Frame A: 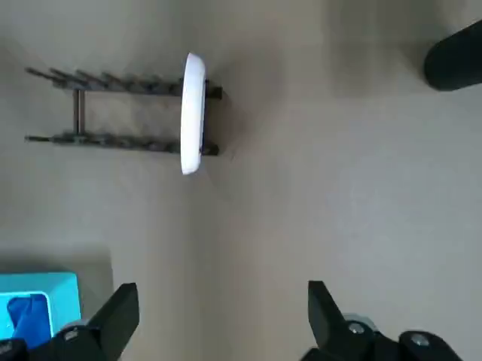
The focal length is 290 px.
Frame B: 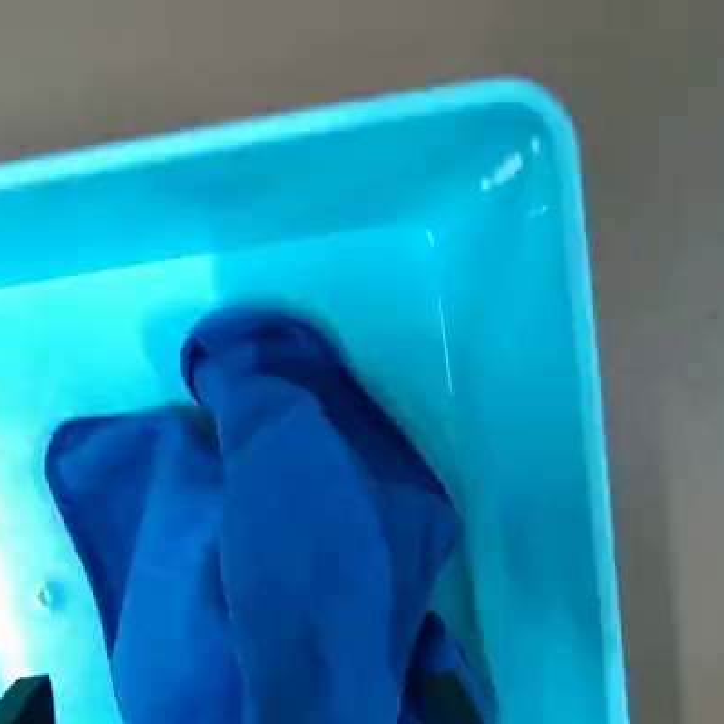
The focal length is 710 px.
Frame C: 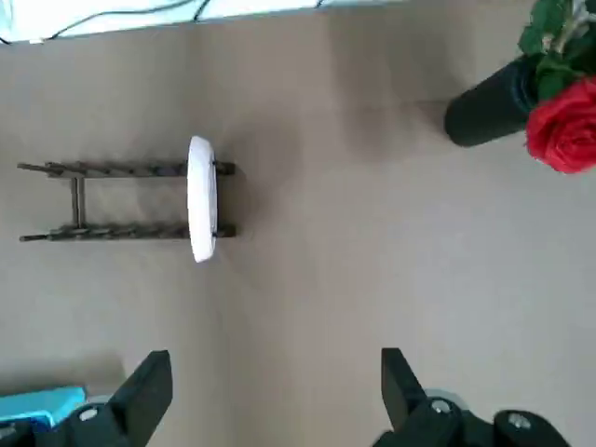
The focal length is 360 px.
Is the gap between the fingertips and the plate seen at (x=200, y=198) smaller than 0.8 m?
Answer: yes
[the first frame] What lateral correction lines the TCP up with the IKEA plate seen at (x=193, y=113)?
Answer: Approximately 0.054 m left.
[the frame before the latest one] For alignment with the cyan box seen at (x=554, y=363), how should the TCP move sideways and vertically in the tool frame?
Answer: 0.069 m right and 0.071 m up should do it.
